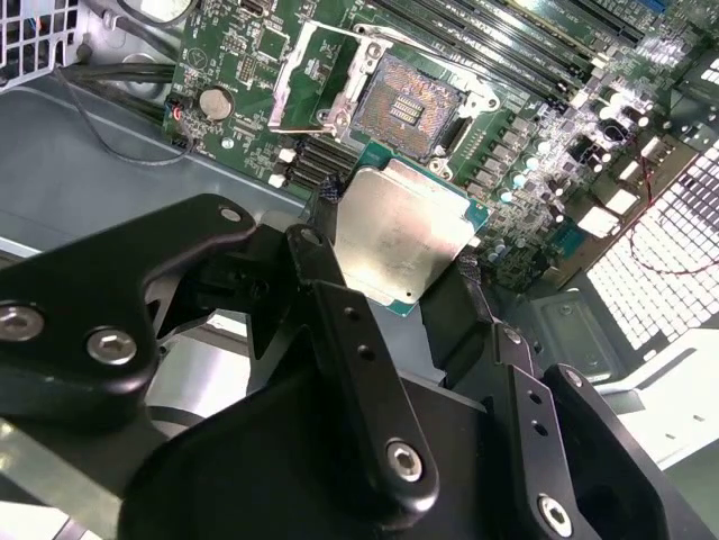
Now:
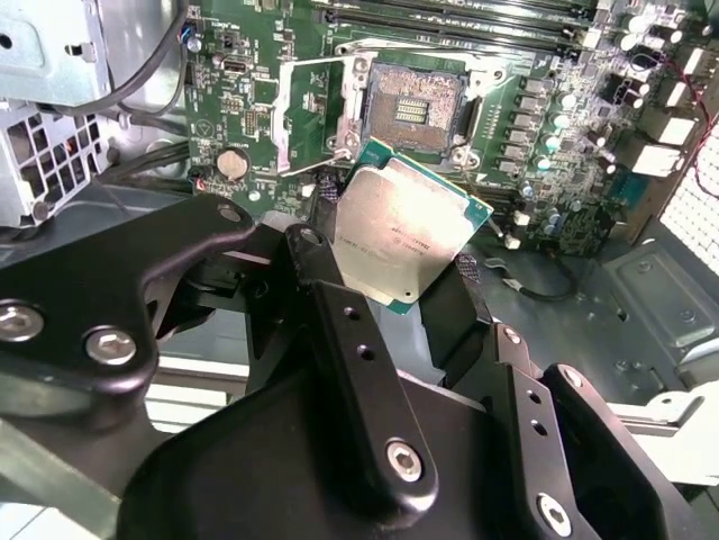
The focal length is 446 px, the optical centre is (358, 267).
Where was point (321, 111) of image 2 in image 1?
[321, 82]
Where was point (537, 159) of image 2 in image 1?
[501, 190]
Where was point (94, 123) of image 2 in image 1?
[75, 10]
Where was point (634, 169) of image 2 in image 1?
[579, 224]
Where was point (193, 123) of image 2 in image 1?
[187, 49]
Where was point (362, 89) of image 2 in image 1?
[367, 73]
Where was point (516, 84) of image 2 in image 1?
[504, 117]
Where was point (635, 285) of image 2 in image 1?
[554, 324]
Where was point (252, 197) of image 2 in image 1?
[224, 144]
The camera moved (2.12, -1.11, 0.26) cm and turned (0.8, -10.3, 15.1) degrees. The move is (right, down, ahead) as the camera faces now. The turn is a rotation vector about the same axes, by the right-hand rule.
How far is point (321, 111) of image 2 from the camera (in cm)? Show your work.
Match in image 1: (321, 82)
Lens distortion: small
Without the rotation = (321, 82) rotated by (-0.8, 10.3, -15.1) degrees = (355, 96)
Parallax in x = 355 − 321 = 34 px
Pixels from centre = 355 − 358 = -3 px
Depth = (focal length × move right − pixels from centre × move ahead) ÷ parallax = (446 × 2.12 − (-3) × 0.26) ÷ 34 = (945.52 − (-0.78)) ÷ 34 = 946.3 ÷ 34 = 27.8 cm
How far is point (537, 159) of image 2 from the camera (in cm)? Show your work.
Match in image 1: (501, 190)
Lens distortion: small
Without the rotation = (501, 190) rotated by (-0.8, 10.3, -15.1) degrees = (567, 143)
Parallax in x = 567 − 537 = 30 px
Pixels from centre = 567 − 358 = 209 px
Depth = (focal length × move right − pixels from centre × move ahead) ÷ parallax = (446 × 2.12 − 209 × 0.26) ÷ 30 = (945.52 − 54.34) ÷ 30 = 891.18 ÷ 30 = 29.7 cm
